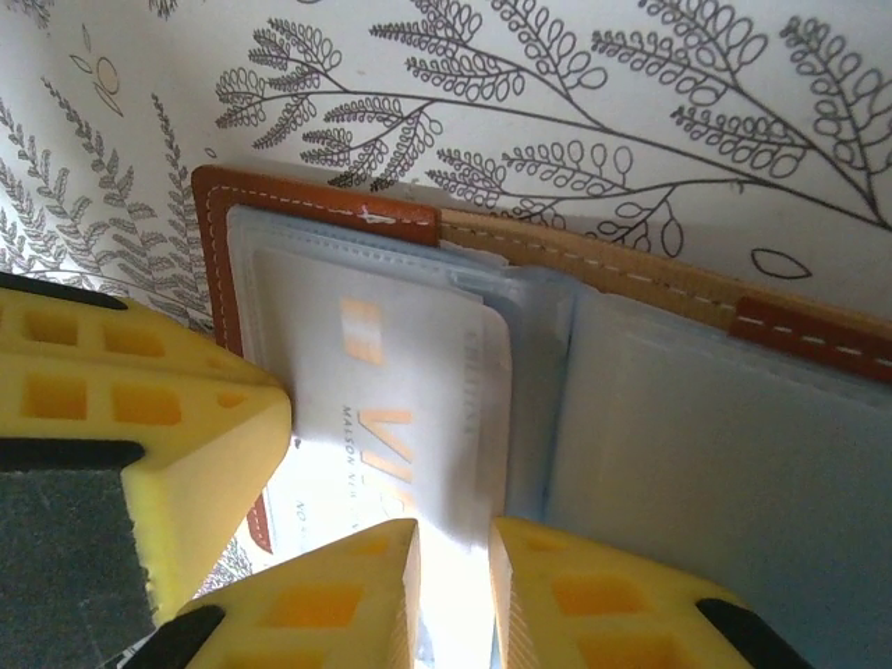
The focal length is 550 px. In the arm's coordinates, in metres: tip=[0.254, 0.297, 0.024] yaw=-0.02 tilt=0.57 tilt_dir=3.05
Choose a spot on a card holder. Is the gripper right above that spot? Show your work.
Card holder: at (694, 463)
Going straight down, the gripper lands at: (463, 533)
Error right in the picture: about 0.034 m
Error up in the picture: about 0.026 m
Picture right, in the arm's axes = (cos(yaw), sin(yaw)) = (cos(-0.02), sin(-0.02)) = (1.000, -0.020)
Picture up, in the arm's axes = (-sin(yaw), cos(yaw)) = (0.020, 1.000)
Move = error right * picture right + error up * picture up = 0.034 * (1.000, -0.020) + 0.026 * (0.020, 1.000) = (0.035, 0.025) m
Goal = tip + move = (0.254, 0.297) + (0.035, 0.025) = (0.289, 0.322) m
Distance to move = sqrt(0.035^2 + 0.025^2) = 0.043 m
Lined up (within 0.02 m)? 0.043 >= 0.02, so no
